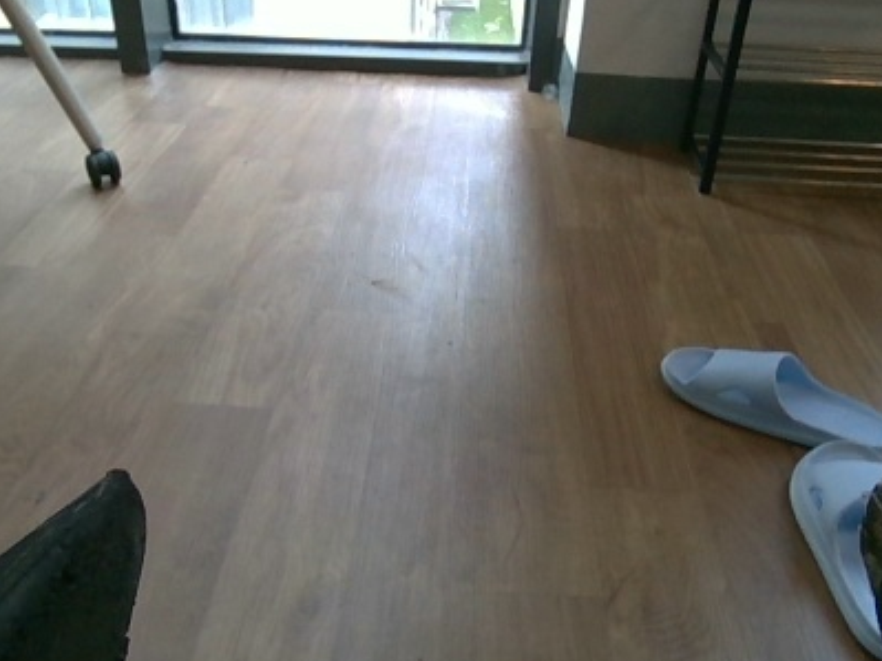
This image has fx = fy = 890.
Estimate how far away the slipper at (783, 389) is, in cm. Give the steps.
Real size: about 8.5 cm
Opposite edges: (769, 434), (794, 356)
Size in the image = sqrt((794 - 769)^2 + (434 - 356)^2) = 82 px
Depth = focal length * real size / size in the image = 890 * 8.5 / 82 = 92.3 cm
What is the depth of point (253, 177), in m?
1.385
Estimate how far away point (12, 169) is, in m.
1.396
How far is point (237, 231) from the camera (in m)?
1.230
